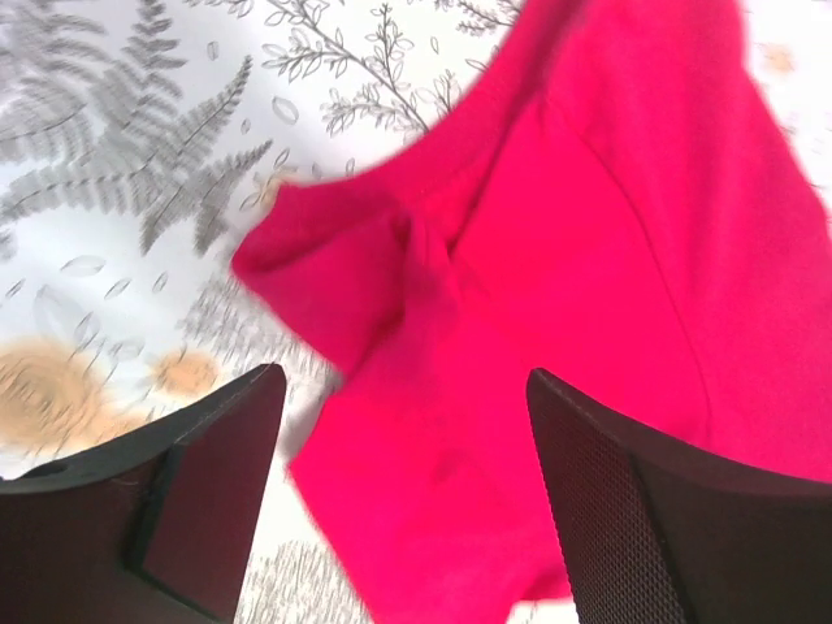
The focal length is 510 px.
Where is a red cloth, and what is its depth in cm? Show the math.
Pixel: (607, 224)
Edge pixels: (343, 387), (806, 183)
Apparent size = sqrt((806 - 343)^2 + (387 - 183)^2) = 506 px
Actual size ≈ 23.5 cm
Depth = focal length * actual size / apparent size = 510 * 23.5 / 506 = 23.7 cm
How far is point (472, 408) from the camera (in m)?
0.233
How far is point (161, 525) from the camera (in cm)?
7.8
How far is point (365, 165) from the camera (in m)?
0.195
